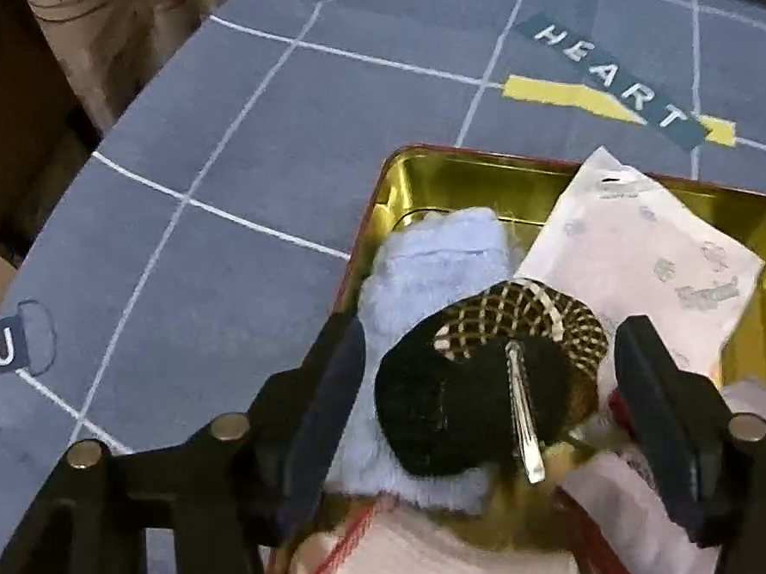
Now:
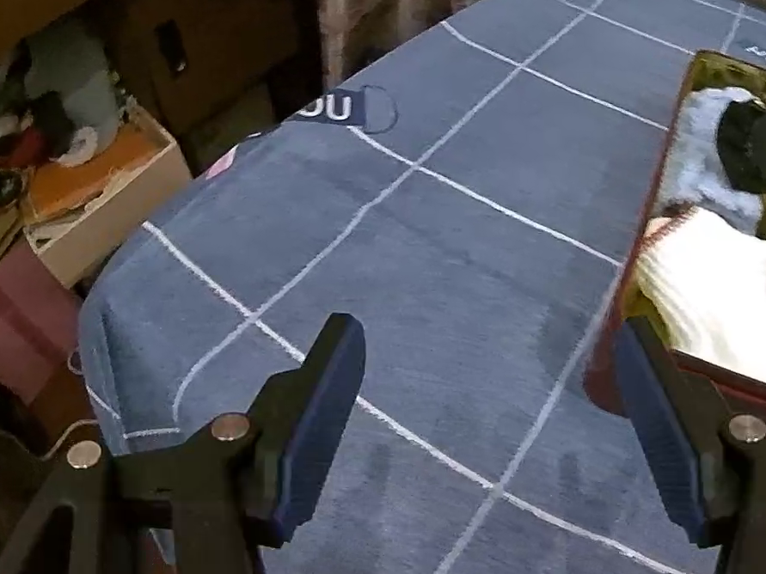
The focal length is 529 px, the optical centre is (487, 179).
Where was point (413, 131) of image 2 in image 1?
[74, 361]
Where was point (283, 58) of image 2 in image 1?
[70, 108]
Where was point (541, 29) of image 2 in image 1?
[224, 106]
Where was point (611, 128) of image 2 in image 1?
[298, 292]
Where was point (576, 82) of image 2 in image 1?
[257, 206]
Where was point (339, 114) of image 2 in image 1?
[5, 357]
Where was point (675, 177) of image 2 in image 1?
[341, 454]
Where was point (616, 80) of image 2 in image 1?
[316, 181]
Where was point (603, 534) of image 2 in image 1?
out of view
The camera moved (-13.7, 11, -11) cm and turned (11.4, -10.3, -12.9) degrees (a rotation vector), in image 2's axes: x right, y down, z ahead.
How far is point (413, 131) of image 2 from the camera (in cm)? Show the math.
In image 1: (74, 361)
Lens distortion: too large to triangulate
Estimated depth ≈ 31.0 cm
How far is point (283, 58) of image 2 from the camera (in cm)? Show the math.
In image 1: (70, 108)
Lens distortion: too large to triangulate
Estimated depth ≈ 84.8 cm
